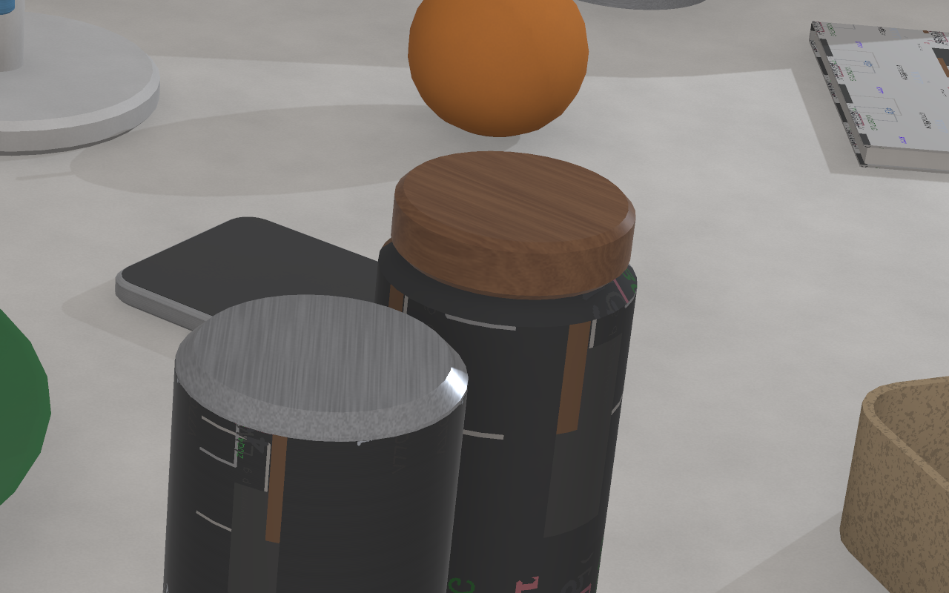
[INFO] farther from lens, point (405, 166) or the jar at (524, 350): Point (405, 166).
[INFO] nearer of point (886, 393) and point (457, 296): Point (457, 296).
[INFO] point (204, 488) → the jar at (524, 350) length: 0.09 m.
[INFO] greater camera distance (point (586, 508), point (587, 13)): Point (587, 13).
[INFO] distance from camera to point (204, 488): 0.58 m.
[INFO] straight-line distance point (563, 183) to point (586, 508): 0.08 m.
